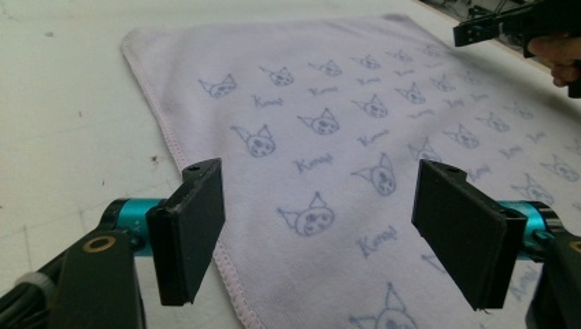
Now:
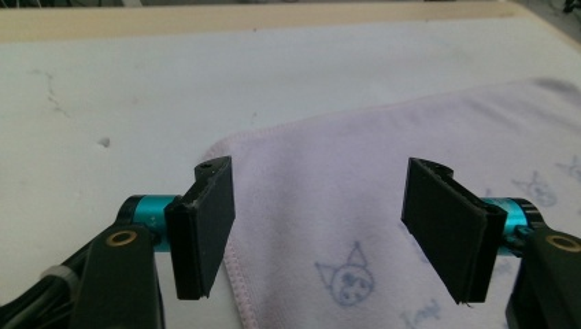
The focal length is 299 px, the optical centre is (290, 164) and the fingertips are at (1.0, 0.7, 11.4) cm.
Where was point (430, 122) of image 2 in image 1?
[296, 31]
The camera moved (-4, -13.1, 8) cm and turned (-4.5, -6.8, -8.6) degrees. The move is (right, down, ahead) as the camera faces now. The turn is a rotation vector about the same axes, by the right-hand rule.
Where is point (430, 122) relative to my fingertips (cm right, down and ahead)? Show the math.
In image 1: (296, 31)
Lens distortion: small
With the camera's turn undone = (296, 31) rotated by (4.5, 6.8, 8.6) degrees = (355, 5)
Shift in y = 5 - 122 = -117 px
Pixels from centre = 5 - 164 = -159 px
Depth = (focal length × move down - pixels from centre × move ahead) / shift = (299 × (-13.1) - (-159) × 8) / (-117) = (-3916.9 - (-1272)) / (-117) = -2644.9 / (-117) = 22.6 cm
Right of the camera = (x - centre x) × depth / focal length = (430 - 290) × 22.6 / 299 = 10.6 cm
Down from the camera = (y - centre y) × depth / focal length = (122 - 164) × 22.6 / 299 = -3.2 cm
From the fingertips = (right, down, depth) - fingertips = (10.6, -3.2, 22.6) - (1.0, 0.7, 11.4) = (9.6, -3.9, 11.2) cm
Would closing now pinch that exact spot? no
